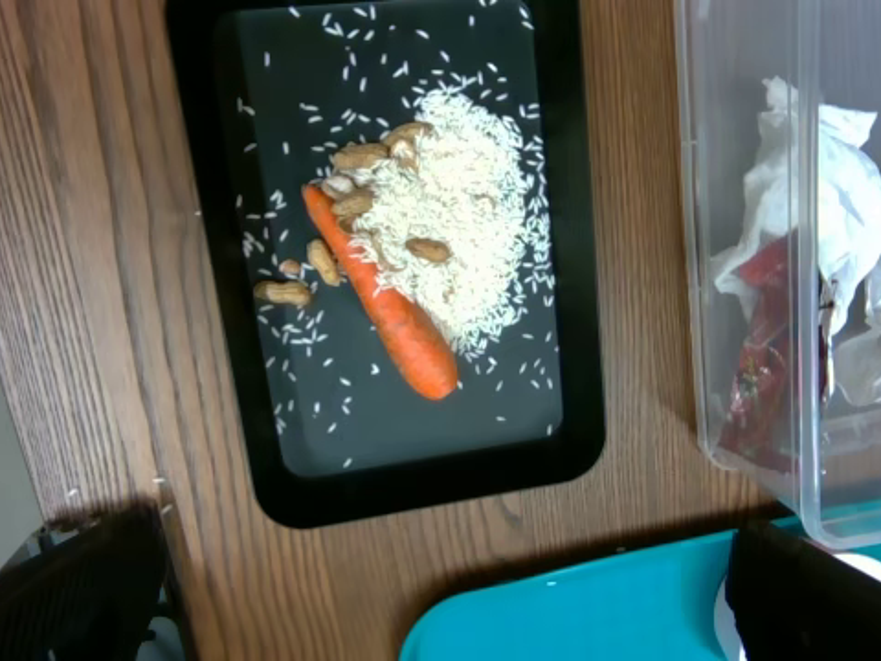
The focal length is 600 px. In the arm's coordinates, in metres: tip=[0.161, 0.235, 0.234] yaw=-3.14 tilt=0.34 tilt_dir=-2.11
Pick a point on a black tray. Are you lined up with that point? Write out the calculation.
Black tray: pixel (415, 452)
Where the gripper would land: (368, 323)
Gap right in the picture ≈ 0.026 m
Gap up in the picture ≈ -0.077 m
Picture right, in the arm's axes = (cos(yaw), sin(yaw)) = (cos(-3.14), sin(-3.14)) = (-1.000, -0.002)
Picture up, in the arm's axes = (-sin(yaw), cos(yaw)) = (0.002, -1.000)
Move = gap right × picture right + gap up × picture up = 0.026 × (-1.000, -0.002) + (-0.077) × (0.002, -1.000) = (-0.026, 0.077) m
Target = tip + move = (0.161, 0.235) + (-0.026, 0.077) = (0.135, 0.312) m
Distance to move = √((-0.026)² + 0.077²) = 0.081 m
Lined up (within 0.02 m)? 0.081 ≥ 0.02, so no
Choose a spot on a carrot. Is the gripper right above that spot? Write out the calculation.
Carrot: pixel (419, 351)
Where the gripper would land: (368, 323)
Gap right in the picture ≈ 0.025 m
Gap up in the picture ≈ -0.012 m
Picture right, in the arm's axes = (cos(yaw), sin(yaw)) = (cos(-3.14), sin(-3.14)) = (-1.000, -0.002)
Picture up, in the arm's axes = (-sin(yaw), cos(yaw)) = (0.002, -1.000)
Move = gap right × picture right + gap up × picture up = 0.025 × (-1.000, -0.002) + (-0.012) × (0.002, -1.000) = (-0.025, 0.012) m
Target = tip + move = (0.161, 0.235) + (-0.025, 0.012) = (0.136, 0.247) m
Distance to move = √((-0.025)² + 0.012²) = 0.028 m
Lined up (within 0.02 m)? 0.028 ≥ 0.02, so no
